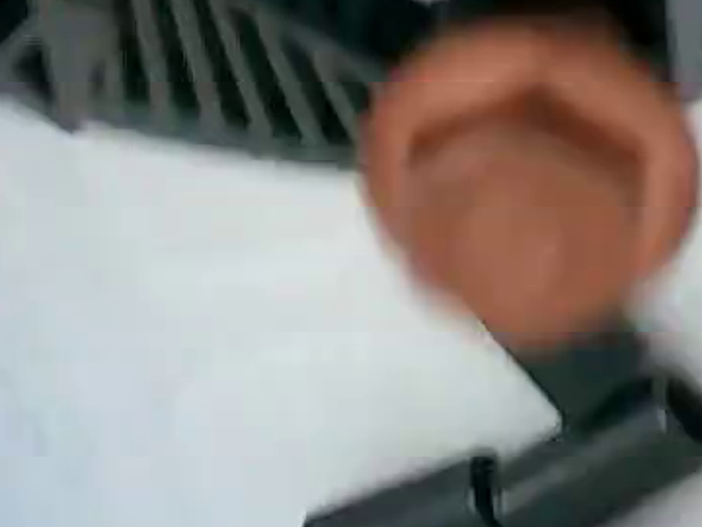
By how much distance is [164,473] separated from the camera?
28.3 cm

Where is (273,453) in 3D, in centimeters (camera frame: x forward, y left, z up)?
(29.3, 2.6, -6.3)

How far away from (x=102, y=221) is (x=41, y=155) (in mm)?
34

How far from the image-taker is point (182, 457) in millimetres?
287

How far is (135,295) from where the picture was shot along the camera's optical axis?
1.005ft

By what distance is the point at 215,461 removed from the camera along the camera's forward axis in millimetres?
288

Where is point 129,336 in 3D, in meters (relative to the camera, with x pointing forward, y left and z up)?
(0.300, 0.075, -0.025)

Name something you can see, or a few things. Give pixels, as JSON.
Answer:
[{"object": "bolt", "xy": [535, 192]}]

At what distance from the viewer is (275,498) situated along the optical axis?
0.287 m

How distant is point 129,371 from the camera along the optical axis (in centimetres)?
29.5

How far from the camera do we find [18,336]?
292 mm

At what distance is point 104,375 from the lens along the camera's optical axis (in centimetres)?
29.3
